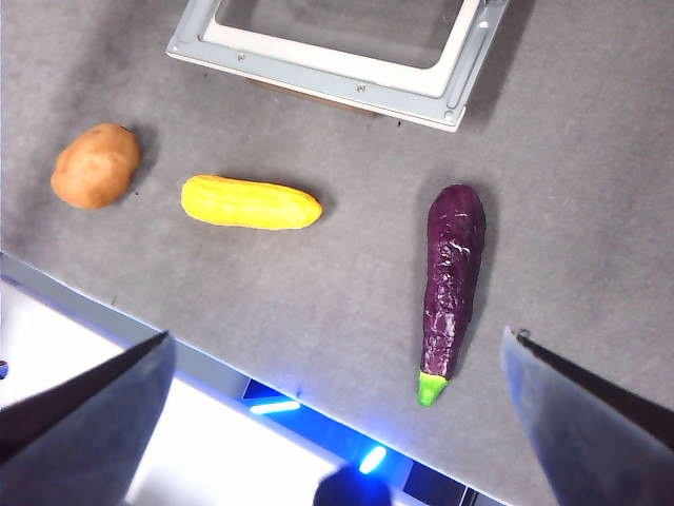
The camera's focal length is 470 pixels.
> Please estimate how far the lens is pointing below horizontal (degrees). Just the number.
69
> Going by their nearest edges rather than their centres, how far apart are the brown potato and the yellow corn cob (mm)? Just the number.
76
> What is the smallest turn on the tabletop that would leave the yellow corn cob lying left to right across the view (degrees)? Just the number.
8
